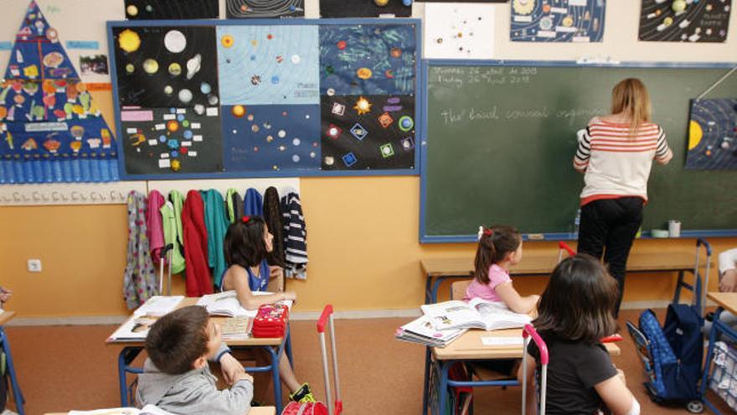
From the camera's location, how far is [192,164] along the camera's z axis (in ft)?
12.8

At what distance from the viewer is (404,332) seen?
7.22ft

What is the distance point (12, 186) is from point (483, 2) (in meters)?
3.78

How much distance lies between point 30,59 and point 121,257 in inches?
62.0

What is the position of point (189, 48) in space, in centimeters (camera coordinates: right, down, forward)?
(-128, -114, 371)

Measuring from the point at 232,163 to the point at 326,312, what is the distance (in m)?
2.24

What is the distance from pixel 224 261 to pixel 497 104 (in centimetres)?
237

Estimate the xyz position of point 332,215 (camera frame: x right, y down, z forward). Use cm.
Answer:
(-29, 6, 405)

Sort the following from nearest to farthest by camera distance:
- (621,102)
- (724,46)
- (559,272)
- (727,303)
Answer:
(559,272), (727,303), (621,102), (724,46)

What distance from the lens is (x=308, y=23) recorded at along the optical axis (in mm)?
3715

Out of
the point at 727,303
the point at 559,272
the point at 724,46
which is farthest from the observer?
the point at 724,46

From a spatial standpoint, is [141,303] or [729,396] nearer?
[729,396]

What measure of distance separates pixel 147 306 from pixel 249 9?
86.4 inches

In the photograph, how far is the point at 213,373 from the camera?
2273 millimetres

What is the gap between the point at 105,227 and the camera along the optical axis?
4.02 m

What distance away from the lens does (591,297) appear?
1761mm

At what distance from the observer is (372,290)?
4.20 meters

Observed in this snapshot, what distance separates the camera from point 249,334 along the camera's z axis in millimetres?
2316

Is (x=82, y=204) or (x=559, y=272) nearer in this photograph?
(x=559, y=272)

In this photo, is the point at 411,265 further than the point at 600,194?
Yes

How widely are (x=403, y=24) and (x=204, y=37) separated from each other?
143 centimetres

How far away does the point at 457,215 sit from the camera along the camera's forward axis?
4.08 m

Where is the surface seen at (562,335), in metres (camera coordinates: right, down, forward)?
(0.67, 0.45, 1.80)
